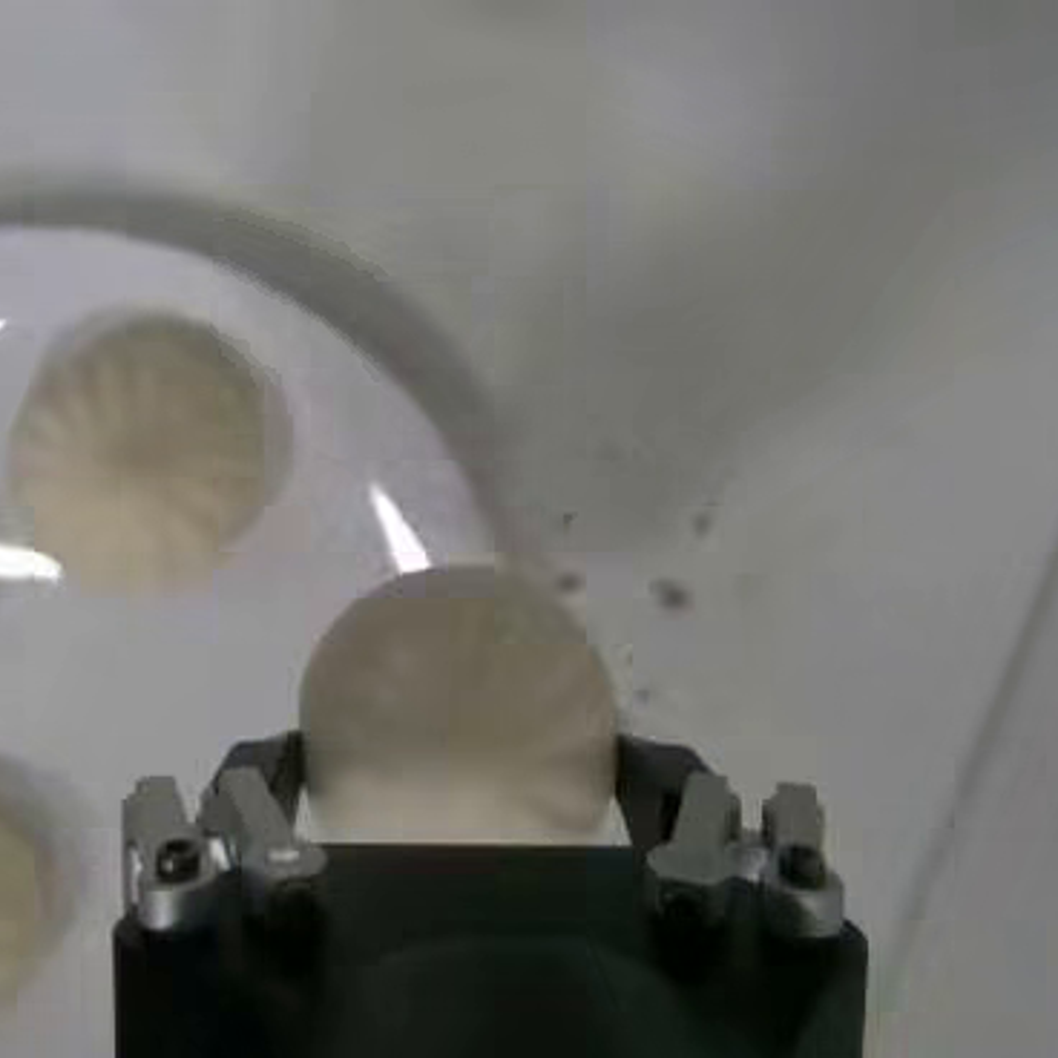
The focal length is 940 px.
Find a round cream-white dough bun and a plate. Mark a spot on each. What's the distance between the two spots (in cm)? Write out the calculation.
Round cream-white dough bun: at (455, 688), depth ≈ 22.1 cm
Plate: at (99, 691), depth ≈ 34.2 cm
Difference in the image plane ≈ 12.6 cm
Depth difference = 34.2 - 22.1 = 12.1 cm
Distance = sqrt(difference in the image plane^2 + depth difference^2) = sqrt(12.6^2 + 12.1^2) = 17.5 cm
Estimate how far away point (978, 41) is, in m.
0.361
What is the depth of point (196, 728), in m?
0.348
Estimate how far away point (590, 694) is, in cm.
22.7
